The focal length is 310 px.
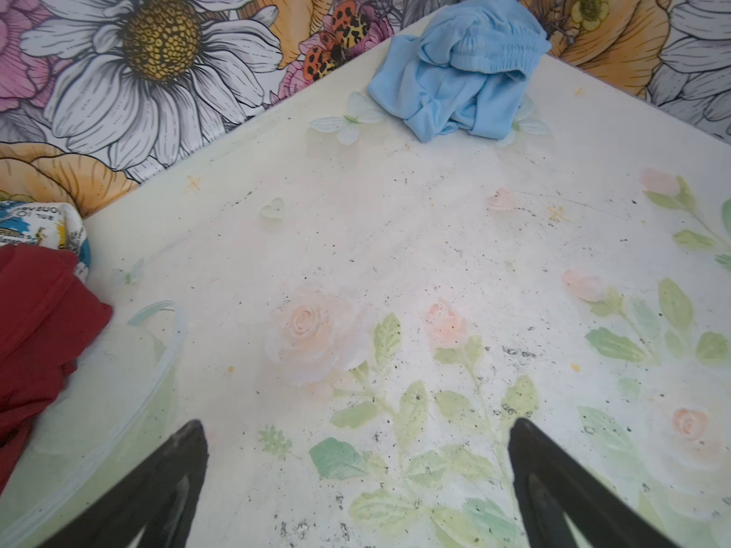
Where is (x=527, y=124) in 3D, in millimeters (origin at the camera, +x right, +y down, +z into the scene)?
(237, -206, 449)

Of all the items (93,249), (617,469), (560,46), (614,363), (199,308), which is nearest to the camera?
(617,469)

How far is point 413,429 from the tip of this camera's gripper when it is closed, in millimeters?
221

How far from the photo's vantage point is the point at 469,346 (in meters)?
0.321

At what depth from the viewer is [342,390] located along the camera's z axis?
0.310 meters

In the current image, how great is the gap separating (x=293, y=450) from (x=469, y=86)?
45.1 cm

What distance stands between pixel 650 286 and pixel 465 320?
0.203 metres

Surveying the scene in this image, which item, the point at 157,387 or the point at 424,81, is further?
the point at 424,81

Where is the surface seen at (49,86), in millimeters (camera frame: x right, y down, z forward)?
(-359, -199, 337)

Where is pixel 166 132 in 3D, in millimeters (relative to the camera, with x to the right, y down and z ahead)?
(-295, -196, 445)

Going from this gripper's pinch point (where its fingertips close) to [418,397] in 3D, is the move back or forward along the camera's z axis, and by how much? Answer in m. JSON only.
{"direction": "forward", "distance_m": 0.208}

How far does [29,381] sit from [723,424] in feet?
2.066

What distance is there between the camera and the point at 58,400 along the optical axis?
1.055ft

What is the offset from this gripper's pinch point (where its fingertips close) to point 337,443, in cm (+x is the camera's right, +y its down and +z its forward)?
(-2.4, 9.9, 19.6)

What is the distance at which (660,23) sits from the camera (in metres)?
0.448

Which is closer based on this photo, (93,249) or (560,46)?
(93,249)

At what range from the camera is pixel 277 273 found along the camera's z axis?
370mm

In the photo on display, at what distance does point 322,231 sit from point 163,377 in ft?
0.755

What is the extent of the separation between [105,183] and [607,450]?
2.191 feet

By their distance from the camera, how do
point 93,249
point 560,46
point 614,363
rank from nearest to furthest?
point 614,363 < point 93,249 < point 560,46

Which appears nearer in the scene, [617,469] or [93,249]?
[617,469]

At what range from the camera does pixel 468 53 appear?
1.213 ft

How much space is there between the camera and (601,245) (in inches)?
14.18

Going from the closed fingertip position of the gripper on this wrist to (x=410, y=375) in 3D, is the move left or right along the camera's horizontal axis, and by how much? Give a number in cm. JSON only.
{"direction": "right", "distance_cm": 4.7}

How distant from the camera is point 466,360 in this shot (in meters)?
0.316

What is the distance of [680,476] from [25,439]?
1.984ft

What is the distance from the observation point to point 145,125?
0.422m
